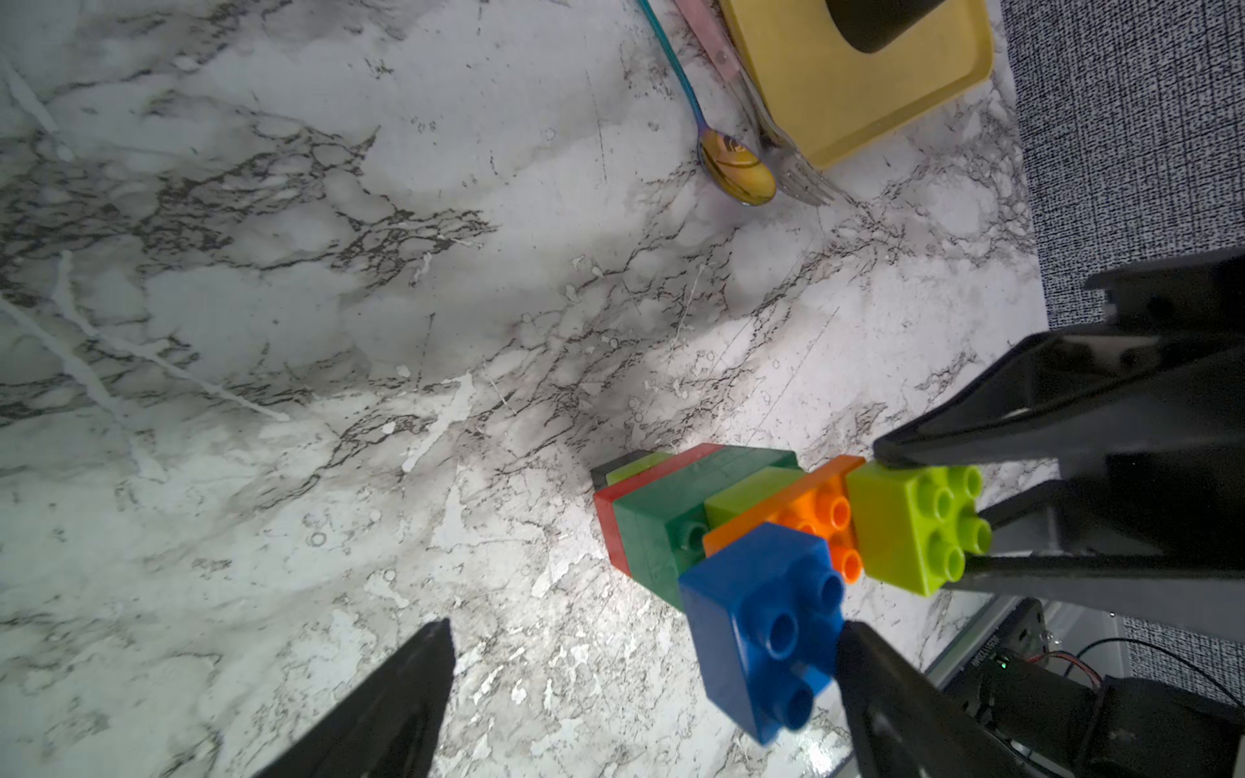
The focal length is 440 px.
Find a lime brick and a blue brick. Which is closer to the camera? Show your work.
Lime brick: at (914, 509), depth ≈ 11.5 cm
Blue brick: at (762, 595), depth ≈ 8.5 cm
Compare the depths: 8.5 < 11.5
Closer: blue brick
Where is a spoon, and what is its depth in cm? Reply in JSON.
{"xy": [736, 168], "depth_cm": 24.8}
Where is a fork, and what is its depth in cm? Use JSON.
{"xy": [801, 182], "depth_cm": 28.2}
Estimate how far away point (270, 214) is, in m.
0.163
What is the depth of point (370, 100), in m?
0.178
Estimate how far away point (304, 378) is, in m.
0.168
